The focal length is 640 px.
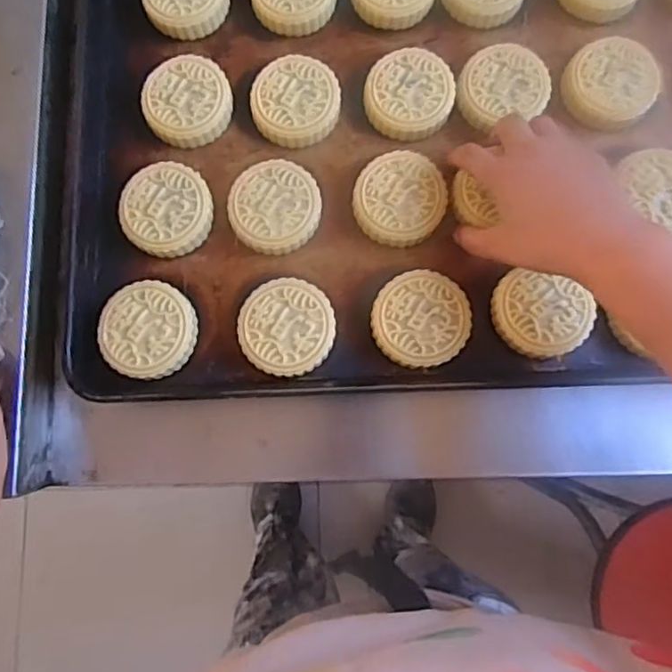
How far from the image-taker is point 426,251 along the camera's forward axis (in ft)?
1.647

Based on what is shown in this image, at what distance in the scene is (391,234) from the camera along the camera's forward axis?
1.577ft

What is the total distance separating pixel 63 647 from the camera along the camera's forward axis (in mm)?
1370

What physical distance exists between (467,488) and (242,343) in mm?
1002

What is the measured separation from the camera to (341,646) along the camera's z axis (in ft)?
1.213

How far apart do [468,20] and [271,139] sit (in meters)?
0.195

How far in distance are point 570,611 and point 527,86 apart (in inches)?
45.98

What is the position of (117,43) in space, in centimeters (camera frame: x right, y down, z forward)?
(-18.6, -24.9, 51.6)

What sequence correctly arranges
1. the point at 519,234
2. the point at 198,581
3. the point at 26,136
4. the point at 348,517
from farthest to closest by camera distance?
1. the point at 198,581
2. the point at 348,517
3. the point at 26,136
4. the point at 519,234

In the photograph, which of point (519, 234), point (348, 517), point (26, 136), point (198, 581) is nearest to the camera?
point (519, 234)

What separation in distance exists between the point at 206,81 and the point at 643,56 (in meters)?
0.343

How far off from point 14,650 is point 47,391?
1049 mm

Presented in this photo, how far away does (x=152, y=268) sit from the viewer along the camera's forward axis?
49.8cm

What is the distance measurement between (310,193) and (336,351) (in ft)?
0.405

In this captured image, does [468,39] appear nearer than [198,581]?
Yes

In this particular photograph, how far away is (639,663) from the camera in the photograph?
35.6 cm

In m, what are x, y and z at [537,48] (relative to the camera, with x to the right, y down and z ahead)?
(0.169, -0.243, 0.523)

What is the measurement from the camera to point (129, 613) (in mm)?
1484

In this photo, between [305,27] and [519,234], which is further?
[305,27]

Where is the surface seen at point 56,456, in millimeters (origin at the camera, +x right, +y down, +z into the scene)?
(-222, 94, 507)

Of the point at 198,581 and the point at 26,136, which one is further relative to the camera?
the point at 198,581

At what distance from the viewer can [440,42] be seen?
0.524 metres

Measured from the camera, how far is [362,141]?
0.515 m
